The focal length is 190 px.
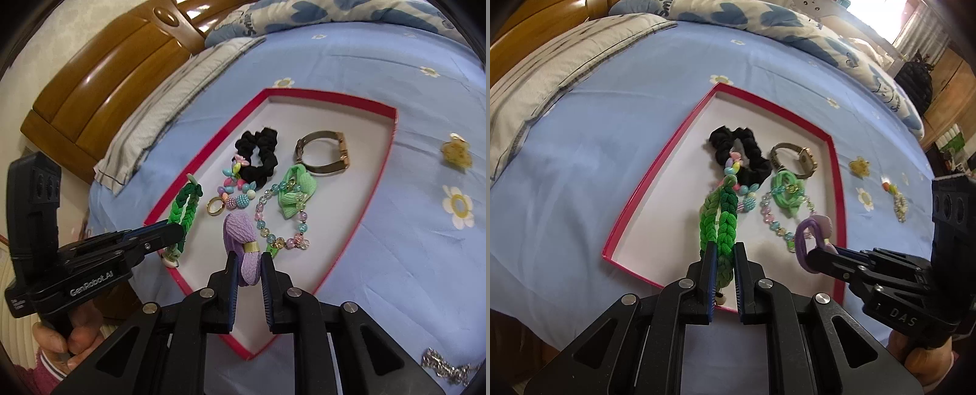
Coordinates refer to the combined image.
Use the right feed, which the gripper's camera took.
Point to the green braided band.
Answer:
(722,225)

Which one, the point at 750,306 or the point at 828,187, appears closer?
the point at 750,306

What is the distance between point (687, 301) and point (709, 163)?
0.157 m

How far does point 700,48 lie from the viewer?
36.4 centimetres

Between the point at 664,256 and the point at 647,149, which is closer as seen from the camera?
the point at 664,256

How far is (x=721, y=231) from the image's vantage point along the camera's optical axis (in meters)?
0.123

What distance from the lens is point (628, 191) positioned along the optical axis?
0.168 m

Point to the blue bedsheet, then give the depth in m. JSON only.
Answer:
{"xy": [611, 128], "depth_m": 0.198}

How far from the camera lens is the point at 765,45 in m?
0.493

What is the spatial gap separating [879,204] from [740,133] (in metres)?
0.297

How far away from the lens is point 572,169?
0.158 meters

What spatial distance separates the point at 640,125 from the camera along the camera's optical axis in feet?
0.690

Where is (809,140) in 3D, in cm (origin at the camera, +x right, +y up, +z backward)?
(14.5, 10.2, -28.6)

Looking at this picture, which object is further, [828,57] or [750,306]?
[828,57]

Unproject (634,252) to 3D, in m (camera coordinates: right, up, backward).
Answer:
(-0.076, -0.044, -0.141)

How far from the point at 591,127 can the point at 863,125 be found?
0.632 metres

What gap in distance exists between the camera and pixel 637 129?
0.206 meters

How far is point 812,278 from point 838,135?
0.307 metres

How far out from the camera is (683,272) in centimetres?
14.6
